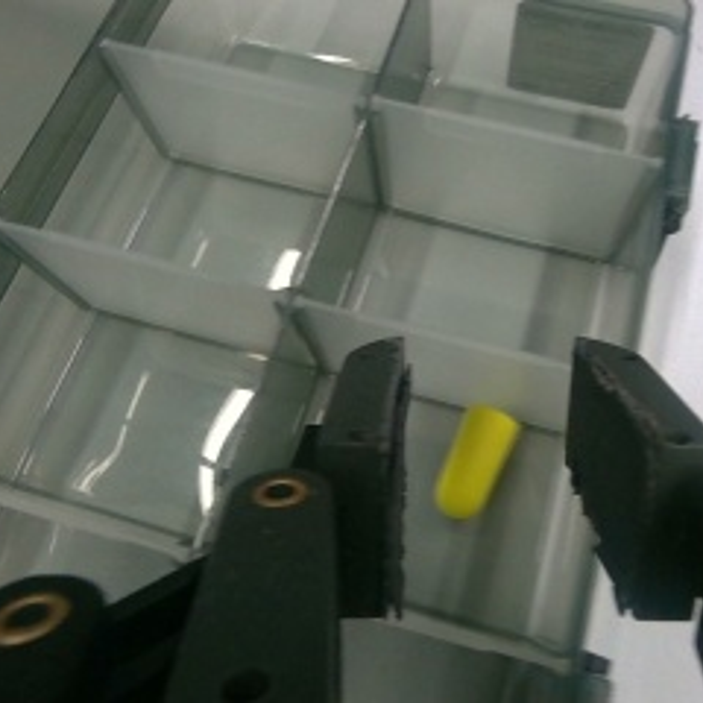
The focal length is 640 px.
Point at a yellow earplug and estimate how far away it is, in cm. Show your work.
Pixel: (475, 461)
Edge pixels: (452, 516), (497, 411)
Size in the image = sqrt((497 - 452)^2 + (516 - 411)^2) = 114 px
Actual size ≈ 2.5 cm
Depth = focal length * actual size / size in the image = 640 * 2.5 / 114 = 14.0 cm
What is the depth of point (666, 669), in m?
0.14
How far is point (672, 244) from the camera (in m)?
0.17
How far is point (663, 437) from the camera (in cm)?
7.0
